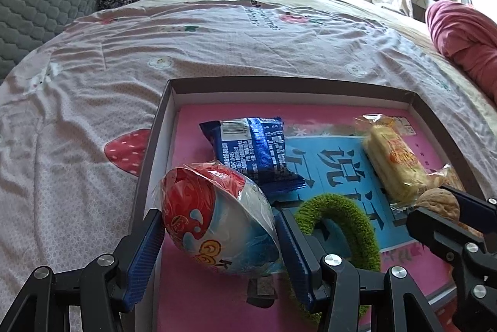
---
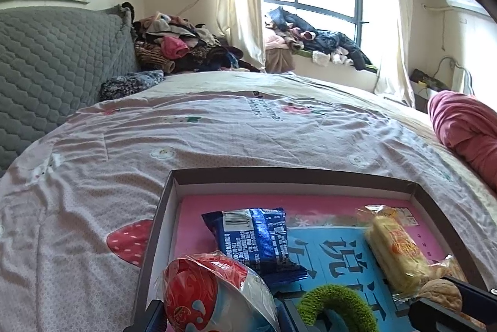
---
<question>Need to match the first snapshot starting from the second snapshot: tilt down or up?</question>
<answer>Down</answer>
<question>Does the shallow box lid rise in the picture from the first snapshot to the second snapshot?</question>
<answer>No</answer>
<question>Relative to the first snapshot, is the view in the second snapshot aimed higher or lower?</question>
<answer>Higher</answer>
